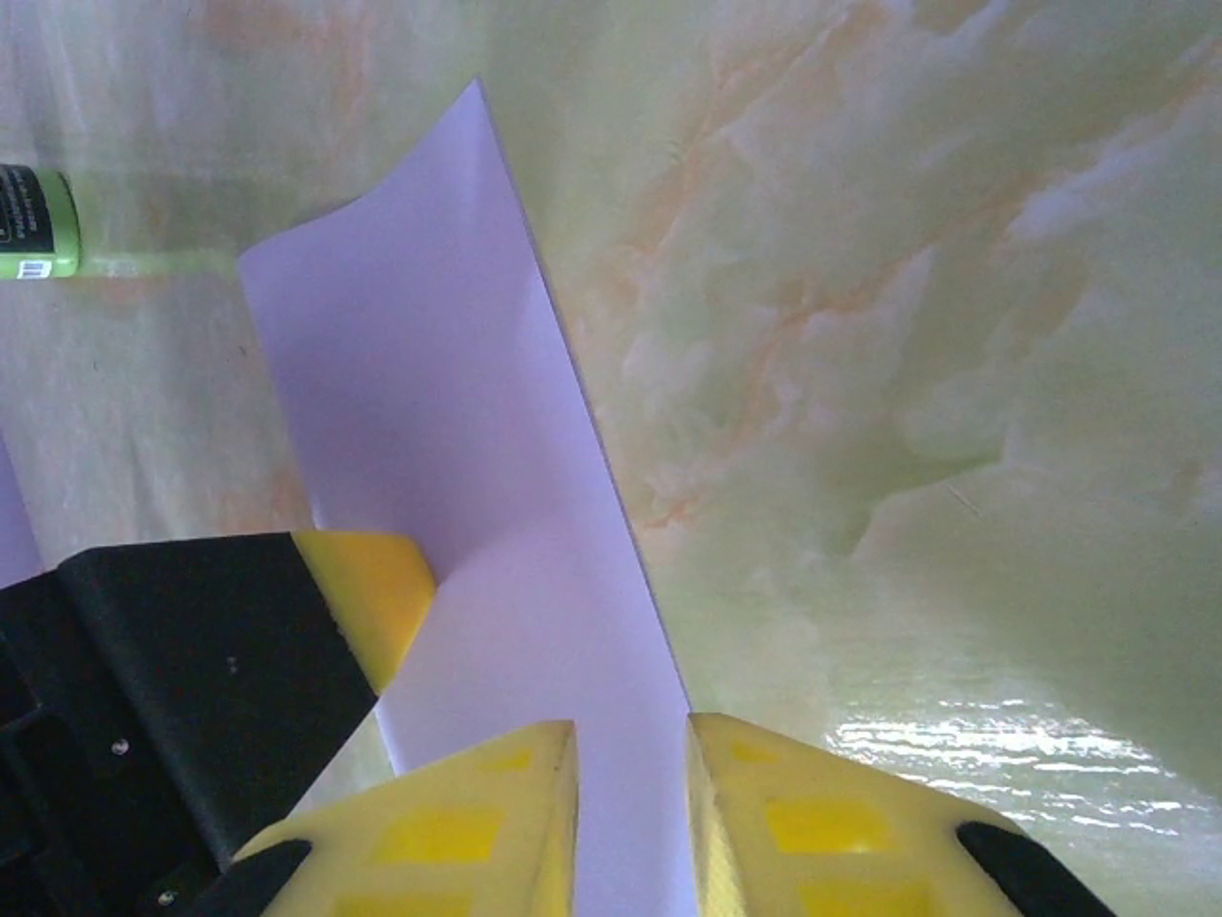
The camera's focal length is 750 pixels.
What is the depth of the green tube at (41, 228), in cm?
32.9
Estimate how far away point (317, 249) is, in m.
0.20
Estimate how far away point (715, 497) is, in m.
0.13
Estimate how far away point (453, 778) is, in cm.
7.5
